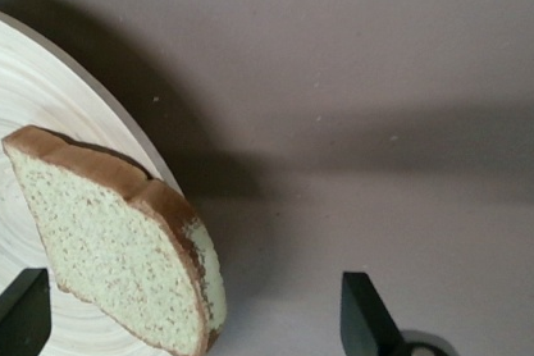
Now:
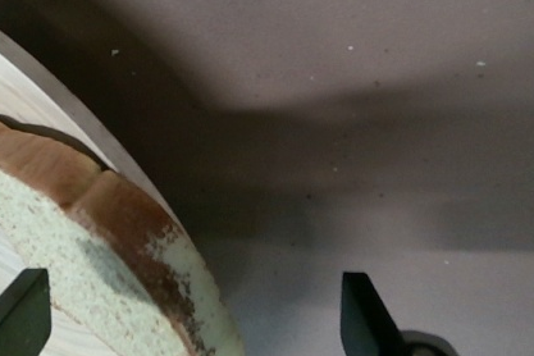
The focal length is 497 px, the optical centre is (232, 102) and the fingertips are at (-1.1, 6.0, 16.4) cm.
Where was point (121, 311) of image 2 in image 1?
[144, 279]
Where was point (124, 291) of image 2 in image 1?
[157, 260]
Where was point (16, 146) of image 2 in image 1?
[81, 156]
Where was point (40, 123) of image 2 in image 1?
[95, 142]
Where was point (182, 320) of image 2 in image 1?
[198, 279]
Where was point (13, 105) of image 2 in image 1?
[74, 126]
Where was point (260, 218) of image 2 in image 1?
[240, 228]
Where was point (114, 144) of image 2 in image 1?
[161, 161]
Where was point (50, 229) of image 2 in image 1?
[102, 217]
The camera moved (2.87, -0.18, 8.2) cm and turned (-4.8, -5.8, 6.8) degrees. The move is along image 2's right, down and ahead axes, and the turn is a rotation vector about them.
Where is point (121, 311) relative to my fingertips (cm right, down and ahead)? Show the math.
In image 1: (144, 279)
Lens distortion: small
Corrected for the turn = (144, 279) rotated by (4.8, 5.8, -6.8) degrees = (215, 238)
Disparity in x = 215 - 121 = 94 px
Pixels from centre = 215 - 232 = -17 px
Depth = (focal length * move right - pixels from centre * move ahead) / disparity = (497 * 2.87 - (-17) * 8.2) / 94 = (1426.39 - (-139.4)) / 94 = 1565.79 / 94 = 16.7 cm
Right of the camera = (x - centre x) * depth / focal length = (121 - 232) * 16.7 / 497 = -3.7 cm
Down from the camera = (y - centre y) * depth / focal length = (311 - 102) * 16.7 / 497 = 7.0 cm
Offset = (right, down, depth) - fingertips = (-3.7, 7.0, 16.7) - (-1.1, 6.0, 16.4) = (-2.6, 1.0, 0.3) cm
Between the fingers? maybe
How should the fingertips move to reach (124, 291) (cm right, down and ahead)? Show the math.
In image 1: (157, 260)
Lens distortion: small
Corrected for the turn = (157, 260) rotated by (4.8, 5.8, -6.8) degrees = (225, 219)
Disparity in x = 225 - 124 = 101 px
Pixels from centre = 225 - 232 = -7 px
Depth = (focal length * move right - pixels from centre * move ahead) / disparity = (497 * 2.87 - (-7) * 8.2) / 101 = (1426.39 - (-57.4)) / 101 = 1483.79 / 101 = 14.7 cm
Right of the camera = (x - centre x) * depth / focal length = (124 - 232) * 14.7 / 497 = -3.2 cm
Down from the camera = (y - centre y) * depth / focal length = (291 - 102) * 14.7 / 497 = 5.6 cm
Offset = (right, down, depth) - fingertips = (-3.2, 5.6, 14.7) - (-1.1, 6.0, 16.4) = (-2.1, -0.4, -1.7) cm
Between the fingers? maybe
